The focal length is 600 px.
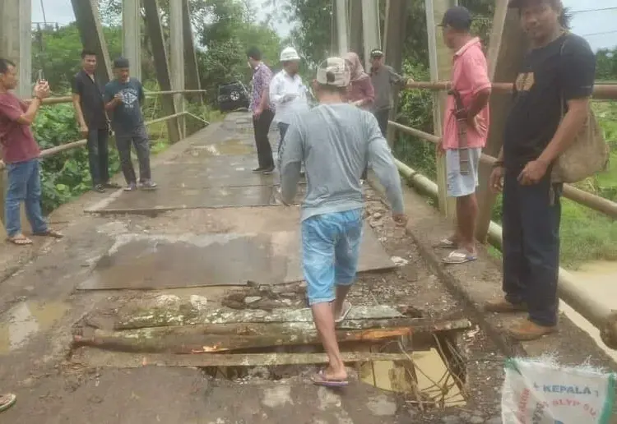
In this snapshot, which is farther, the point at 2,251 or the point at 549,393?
the point at 2,251

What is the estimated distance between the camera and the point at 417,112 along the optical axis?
36.6ft

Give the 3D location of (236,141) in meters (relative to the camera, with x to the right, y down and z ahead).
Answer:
(-1.35, -1.32, 11.27)

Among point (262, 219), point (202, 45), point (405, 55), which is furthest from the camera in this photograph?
point (202, 45)

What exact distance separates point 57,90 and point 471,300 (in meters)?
16.1

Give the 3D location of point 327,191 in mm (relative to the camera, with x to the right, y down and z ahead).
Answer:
(84, -88, 2604)

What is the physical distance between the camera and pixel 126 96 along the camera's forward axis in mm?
6145

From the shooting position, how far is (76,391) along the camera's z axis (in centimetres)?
254

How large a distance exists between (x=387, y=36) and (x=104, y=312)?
6.00 meters

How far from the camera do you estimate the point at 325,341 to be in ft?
8.44

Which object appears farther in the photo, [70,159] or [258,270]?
[70,159]

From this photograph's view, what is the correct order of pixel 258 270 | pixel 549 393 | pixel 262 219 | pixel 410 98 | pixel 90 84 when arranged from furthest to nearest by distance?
pixel 410 98, pixel 90 84, pixel 262 219, pixel 258 270, pixel 549 393

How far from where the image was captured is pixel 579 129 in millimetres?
2393

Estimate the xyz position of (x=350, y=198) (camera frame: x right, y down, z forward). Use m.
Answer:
(0.18, -0.06, 2.64)

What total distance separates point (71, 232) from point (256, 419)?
10.4 ft

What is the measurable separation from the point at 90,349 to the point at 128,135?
12.4 feet

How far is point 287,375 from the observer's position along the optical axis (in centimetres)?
275

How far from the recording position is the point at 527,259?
8.90 ft

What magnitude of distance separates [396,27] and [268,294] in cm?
543

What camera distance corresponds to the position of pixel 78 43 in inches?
794

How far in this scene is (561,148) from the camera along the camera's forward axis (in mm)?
2408

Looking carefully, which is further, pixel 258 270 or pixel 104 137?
pixel 104 137

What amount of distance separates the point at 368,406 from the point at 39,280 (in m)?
2.46
